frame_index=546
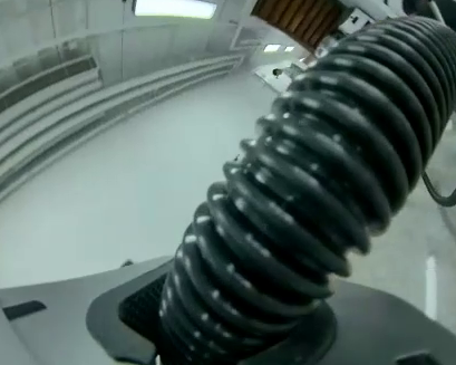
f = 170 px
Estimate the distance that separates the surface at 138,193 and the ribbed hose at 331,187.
I'd say 6.1 feet.
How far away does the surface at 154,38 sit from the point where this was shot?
The depth is 5.3 feet.
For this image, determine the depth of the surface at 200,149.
Roughly 7.2 feet from the viewpoint.
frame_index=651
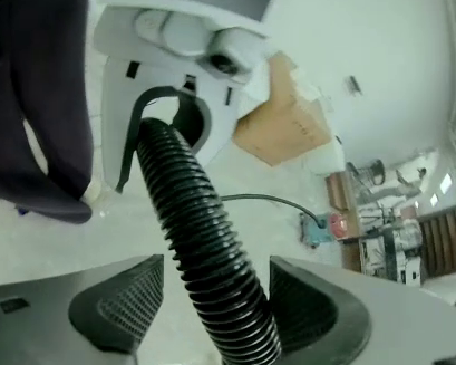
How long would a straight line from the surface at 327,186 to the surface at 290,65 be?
I get 7.0 feet.
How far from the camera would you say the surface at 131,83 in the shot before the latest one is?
About 5.2 feet from the camera.
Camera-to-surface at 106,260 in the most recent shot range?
Somewhere near 2.2 feet.
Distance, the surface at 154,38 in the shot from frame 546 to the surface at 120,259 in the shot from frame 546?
Around 8.5 feet.
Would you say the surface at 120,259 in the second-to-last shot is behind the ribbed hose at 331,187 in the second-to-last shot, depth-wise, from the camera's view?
yes
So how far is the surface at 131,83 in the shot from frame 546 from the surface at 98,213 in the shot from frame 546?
Roughly 4.9 feet.
